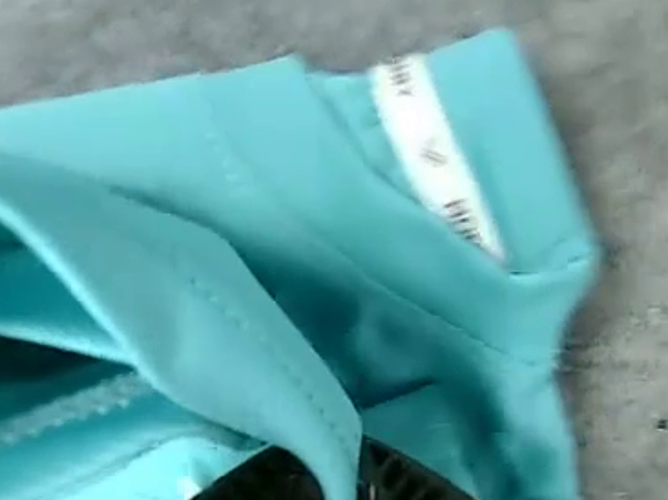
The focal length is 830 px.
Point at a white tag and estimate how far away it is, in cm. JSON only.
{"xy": [398, 93], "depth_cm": 15.9}
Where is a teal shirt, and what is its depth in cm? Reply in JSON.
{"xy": [272, 252], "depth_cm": 15.9}
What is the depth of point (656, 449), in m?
0.205
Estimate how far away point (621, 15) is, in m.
0.181
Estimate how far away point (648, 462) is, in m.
0.206
